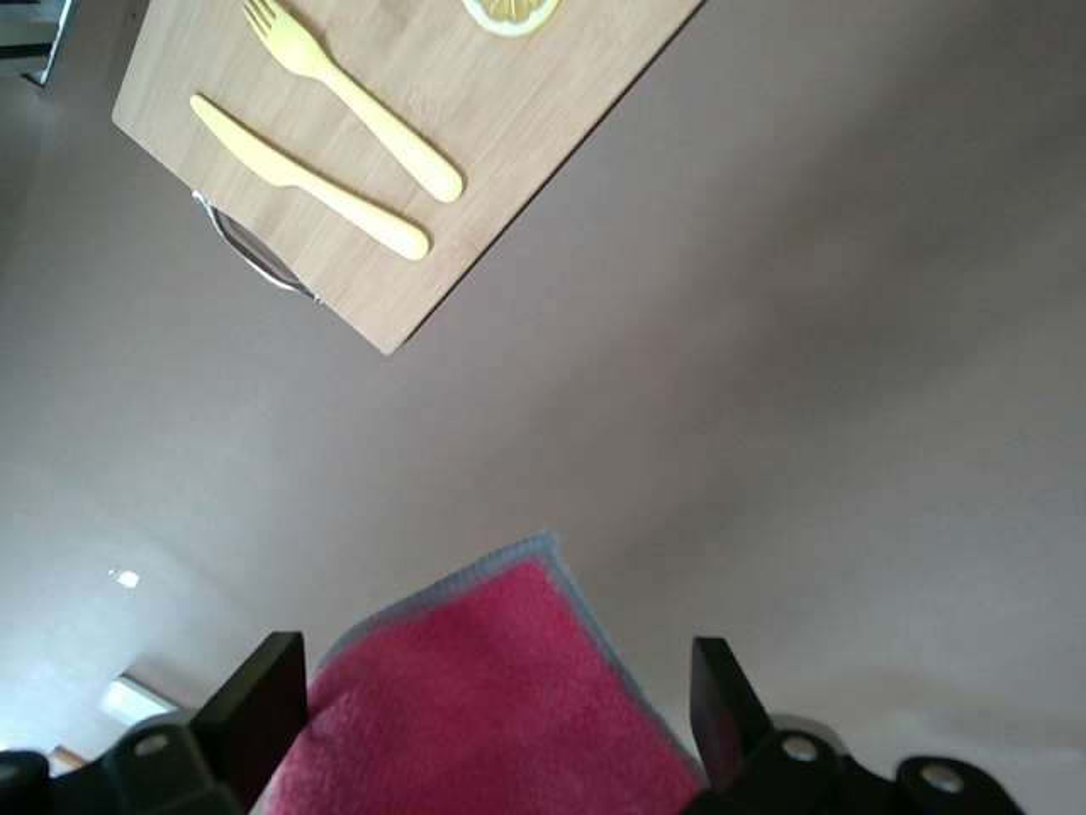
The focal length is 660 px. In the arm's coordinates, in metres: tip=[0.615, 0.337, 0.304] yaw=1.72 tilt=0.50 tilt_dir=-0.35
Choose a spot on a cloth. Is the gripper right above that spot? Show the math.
Cloth: pixel (481, 696)
Going straight down, the gripper lands at: (504, 649)
Offset right in the image ≈ 0.000 m
Offset up in the image ≈ 0.007 m, ignoring height (the point only appears below the landing spot because of the viewpoint)
Image right, in the arm's axes = (cos(yaw), sin(yaw)) = (cos(1.72), sin(1.72)) = (-0.149, 0.989)
Image up, in the arm's axes = (-sin(yaw), cos(yaw)) = (-0.989, -0.149)
Move = offset right × image right + offset up × image up = 0.000 × (-0.149, 0.989) + 0.007 × (-0.989, -0.149) = (-0.007, -0.001) m
Goal = tip + move = (0.615, 0.337) + (-0.007, -0.001) = (0.608, 0.336) m
Distance to move = √((-0.007)² + (-0.001)²) = 0.007 m
Lined up (within 0.02 m)? 0.007 < 0.02, so yes
